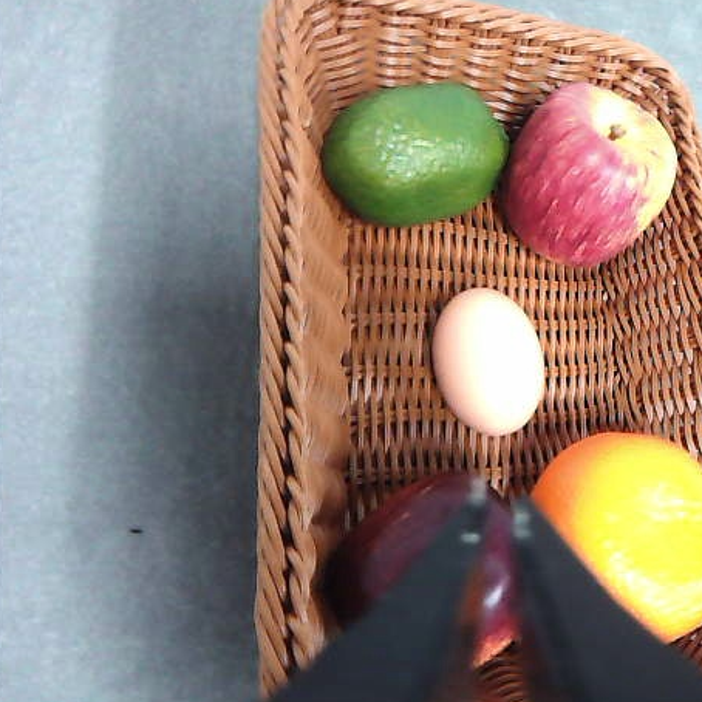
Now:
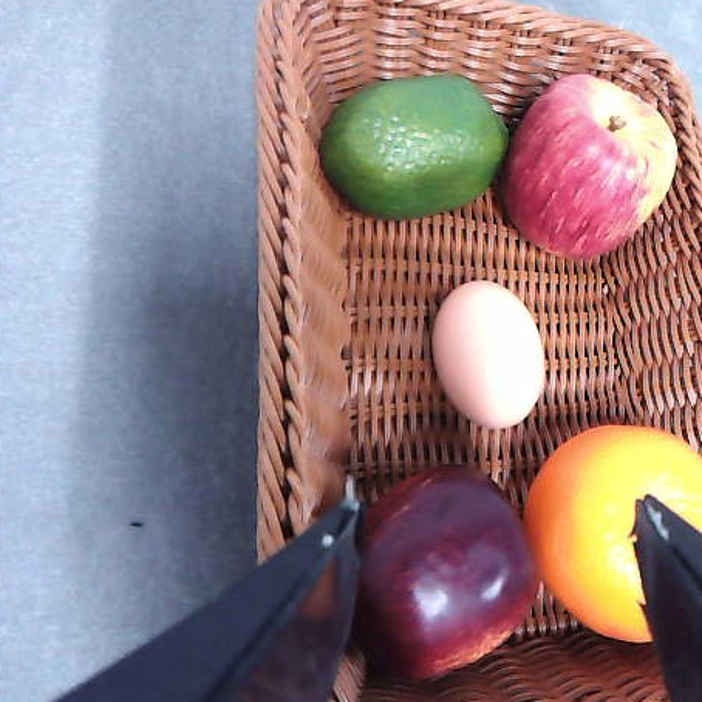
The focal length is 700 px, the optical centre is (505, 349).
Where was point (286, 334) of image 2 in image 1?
[287, 341]
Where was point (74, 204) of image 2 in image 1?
[76, 210]
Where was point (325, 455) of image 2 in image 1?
[325, 461]
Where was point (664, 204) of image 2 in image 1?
[663, 213]
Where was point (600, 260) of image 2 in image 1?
[600, 268]
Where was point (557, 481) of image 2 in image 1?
[556, 489]
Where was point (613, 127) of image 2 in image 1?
[613, 136]
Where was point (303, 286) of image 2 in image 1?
[304, 293]
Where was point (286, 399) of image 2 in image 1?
[287, 406]
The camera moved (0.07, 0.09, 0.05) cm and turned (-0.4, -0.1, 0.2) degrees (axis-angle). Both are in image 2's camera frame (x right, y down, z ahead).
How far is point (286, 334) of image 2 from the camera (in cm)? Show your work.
Match in image 1: (287, 341)
Lens distortion: small
Corrected for the turn = (287, 341) rotated by (0.4, 0.1, -0.2) degrees = (288, 337)
Parallax in y = 337 - 334 = 3 px, too small to triangulate
Estimated depth ≈ 22.8 cm
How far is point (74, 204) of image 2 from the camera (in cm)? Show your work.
Match in image 1: (76, 210)
Lens distortion: small
Corrected for the turn = (76, 210) rotated by (0.4, 0.1, -0.2) degrees = (77, 207)
Parallax in x = 77 - 74 = 3 px, too small to triangulate
Estimated depth ≈ 27.9 cm
